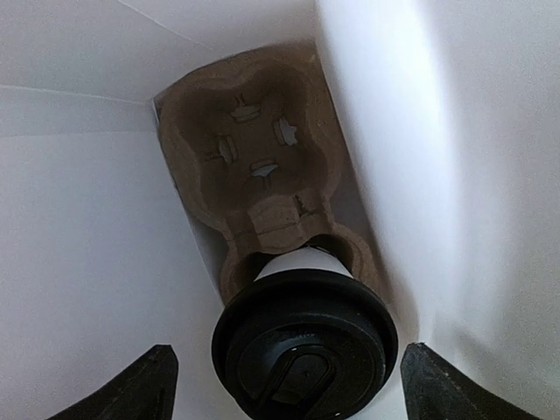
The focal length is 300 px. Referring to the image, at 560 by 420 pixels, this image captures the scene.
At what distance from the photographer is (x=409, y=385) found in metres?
0.08

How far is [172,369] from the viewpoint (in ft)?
0.30

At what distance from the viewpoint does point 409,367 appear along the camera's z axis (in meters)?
0.09

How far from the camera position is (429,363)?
7.3cm

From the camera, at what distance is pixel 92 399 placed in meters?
0.06

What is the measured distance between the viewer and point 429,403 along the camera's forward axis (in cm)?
6.9

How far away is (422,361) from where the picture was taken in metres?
0.08

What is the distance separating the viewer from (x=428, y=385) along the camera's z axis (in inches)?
2.78
